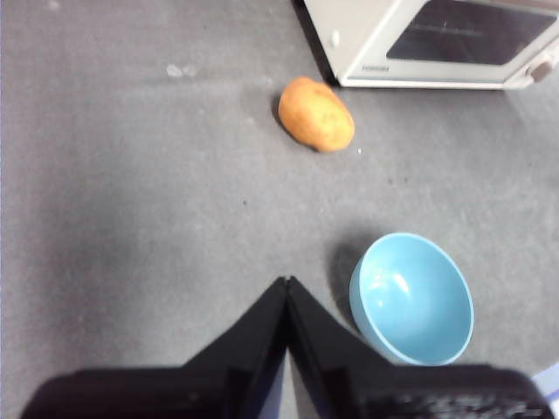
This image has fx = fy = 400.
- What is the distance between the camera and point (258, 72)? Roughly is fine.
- It's about 487 mm away.
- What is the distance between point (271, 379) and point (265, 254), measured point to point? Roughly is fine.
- approx 290 mm
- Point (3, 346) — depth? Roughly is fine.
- Roughly 281 mm.
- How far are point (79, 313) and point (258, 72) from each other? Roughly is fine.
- roughly 331 mm
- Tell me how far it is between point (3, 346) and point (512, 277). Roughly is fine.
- I get 522 mm.
